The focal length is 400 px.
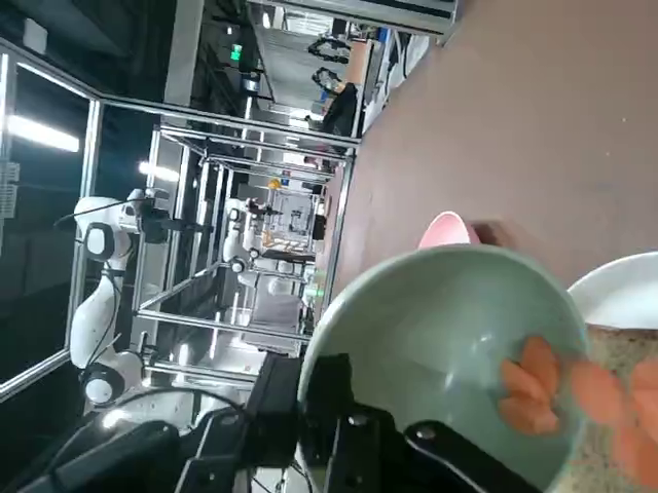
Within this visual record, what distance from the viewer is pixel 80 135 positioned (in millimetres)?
3484

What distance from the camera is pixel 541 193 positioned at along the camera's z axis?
0.30 metres

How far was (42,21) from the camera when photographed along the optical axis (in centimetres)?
310.7

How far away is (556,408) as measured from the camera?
155 millimetres

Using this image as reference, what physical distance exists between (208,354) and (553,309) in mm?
5478

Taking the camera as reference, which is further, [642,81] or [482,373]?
[642,81]

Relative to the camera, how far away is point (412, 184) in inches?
27.84

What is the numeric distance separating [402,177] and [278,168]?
3837 millimetres

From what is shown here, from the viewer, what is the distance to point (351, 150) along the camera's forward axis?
2314mm

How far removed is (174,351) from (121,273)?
4448 millimetres

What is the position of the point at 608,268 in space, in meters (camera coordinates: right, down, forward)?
(0.138, 0.009, 0.197)

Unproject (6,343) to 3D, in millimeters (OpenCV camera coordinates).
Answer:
(-2473, 707, 2995)

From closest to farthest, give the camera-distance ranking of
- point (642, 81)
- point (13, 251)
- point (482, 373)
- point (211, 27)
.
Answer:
point (482, 373) < point (642, 81) < point (13, 251) < point (211, 27)

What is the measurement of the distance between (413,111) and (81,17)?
3.56 m

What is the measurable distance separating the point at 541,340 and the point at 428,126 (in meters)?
0.57

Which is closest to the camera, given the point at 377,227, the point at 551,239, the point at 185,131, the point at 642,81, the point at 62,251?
the point at 642,81

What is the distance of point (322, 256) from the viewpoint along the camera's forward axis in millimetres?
3585

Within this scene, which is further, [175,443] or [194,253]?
[194,253]

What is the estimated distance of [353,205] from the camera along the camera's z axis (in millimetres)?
1622

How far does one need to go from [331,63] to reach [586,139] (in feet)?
13.33

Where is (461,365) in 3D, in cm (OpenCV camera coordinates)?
(5.9, 5.2, 18.0)

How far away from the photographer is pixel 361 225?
1285mm

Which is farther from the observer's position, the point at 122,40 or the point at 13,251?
the point at 122,40
